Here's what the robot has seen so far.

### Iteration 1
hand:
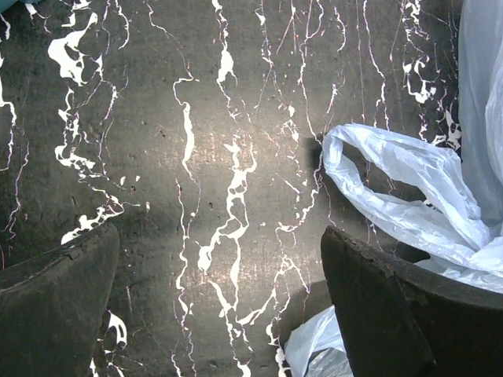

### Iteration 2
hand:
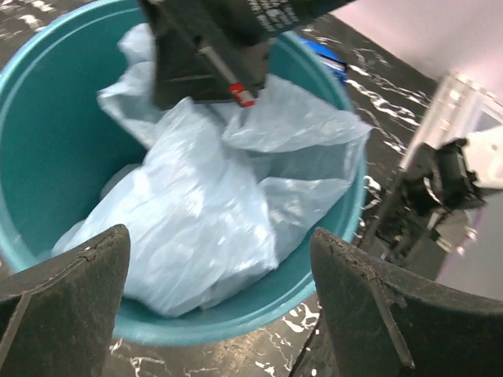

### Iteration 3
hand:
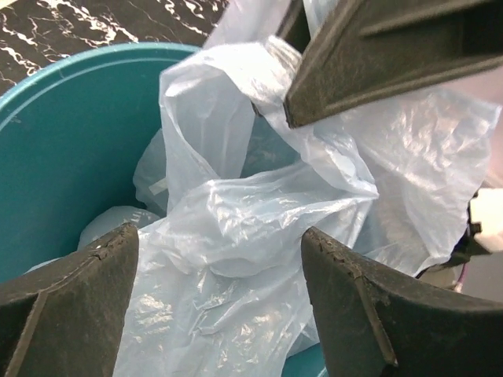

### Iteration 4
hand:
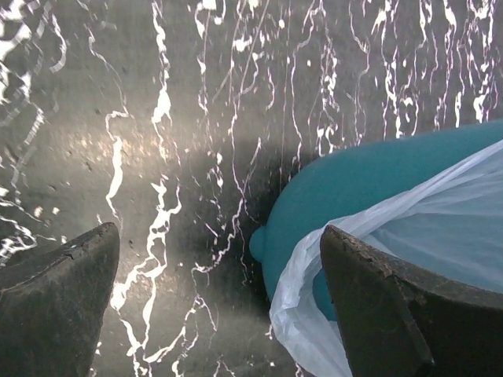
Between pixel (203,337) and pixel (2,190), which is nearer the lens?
pixel (2,190)
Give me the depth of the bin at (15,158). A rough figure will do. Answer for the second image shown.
about 208 millimeters
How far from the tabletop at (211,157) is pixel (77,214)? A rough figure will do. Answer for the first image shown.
about 116 millimeters
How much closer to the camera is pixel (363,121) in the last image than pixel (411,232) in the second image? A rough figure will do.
136 millimeters
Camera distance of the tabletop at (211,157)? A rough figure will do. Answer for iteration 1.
about 283 millimeters
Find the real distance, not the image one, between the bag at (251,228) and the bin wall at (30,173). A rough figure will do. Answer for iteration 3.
about 162 millimeters
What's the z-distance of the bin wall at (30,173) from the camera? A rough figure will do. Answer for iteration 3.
about 215 millimeters
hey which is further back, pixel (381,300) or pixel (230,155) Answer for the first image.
pixel (230,155)
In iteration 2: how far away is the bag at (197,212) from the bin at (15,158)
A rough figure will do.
about 127 millimeters
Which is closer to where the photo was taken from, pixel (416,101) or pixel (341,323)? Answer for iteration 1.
pixel (341,323)
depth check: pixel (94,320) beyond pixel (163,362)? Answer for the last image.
no
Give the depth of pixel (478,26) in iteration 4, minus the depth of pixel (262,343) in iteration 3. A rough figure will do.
343 millimeters
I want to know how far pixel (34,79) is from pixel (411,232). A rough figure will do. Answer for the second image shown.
about 531 millimeters
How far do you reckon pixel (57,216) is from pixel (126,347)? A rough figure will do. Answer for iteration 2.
about 224 millimeters
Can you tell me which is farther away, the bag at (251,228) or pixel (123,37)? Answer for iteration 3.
pixel (123,37)
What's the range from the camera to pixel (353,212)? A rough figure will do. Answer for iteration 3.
about 153 millimeters
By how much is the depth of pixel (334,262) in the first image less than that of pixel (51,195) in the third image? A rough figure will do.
120 millimeters
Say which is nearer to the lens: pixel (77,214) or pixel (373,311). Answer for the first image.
pixel (373,311)
